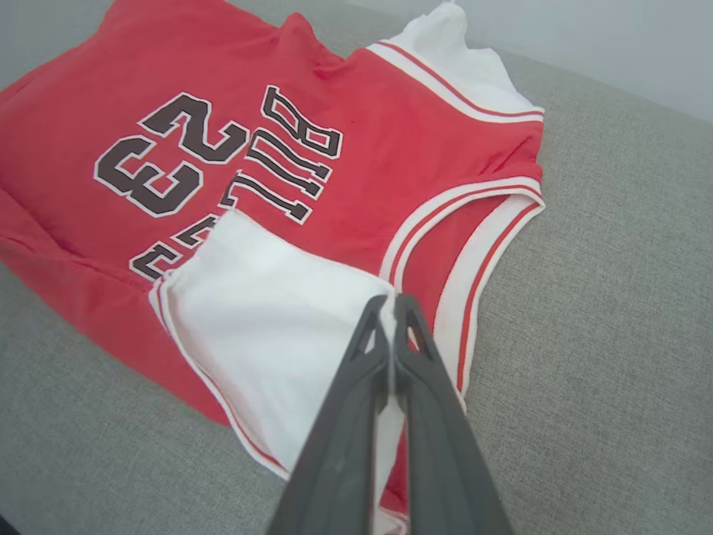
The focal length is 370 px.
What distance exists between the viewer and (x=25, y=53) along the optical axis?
1.163 feet

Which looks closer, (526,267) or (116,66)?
(526,267)

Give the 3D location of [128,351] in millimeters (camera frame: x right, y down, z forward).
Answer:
(-122, 45, 208)

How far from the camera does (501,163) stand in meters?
0.241

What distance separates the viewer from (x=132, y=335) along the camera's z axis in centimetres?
20.6

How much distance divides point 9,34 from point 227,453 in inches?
17.79

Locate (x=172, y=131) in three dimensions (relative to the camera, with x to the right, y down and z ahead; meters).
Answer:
(-0.128, -0.094, 0.279)

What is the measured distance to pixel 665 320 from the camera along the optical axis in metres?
0.184

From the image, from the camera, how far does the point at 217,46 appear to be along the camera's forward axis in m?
0.325

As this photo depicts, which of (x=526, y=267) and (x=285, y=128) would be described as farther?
(x=285, y=128)

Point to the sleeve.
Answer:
(262, 319)

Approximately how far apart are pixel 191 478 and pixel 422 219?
184mm

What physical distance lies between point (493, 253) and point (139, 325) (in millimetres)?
199

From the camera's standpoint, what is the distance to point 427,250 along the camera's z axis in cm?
21.4

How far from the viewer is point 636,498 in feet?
0.483

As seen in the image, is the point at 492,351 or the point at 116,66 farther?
the point at 116,66

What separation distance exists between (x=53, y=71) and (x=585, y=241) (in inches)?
16.69

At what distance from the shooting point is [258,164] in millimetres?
243
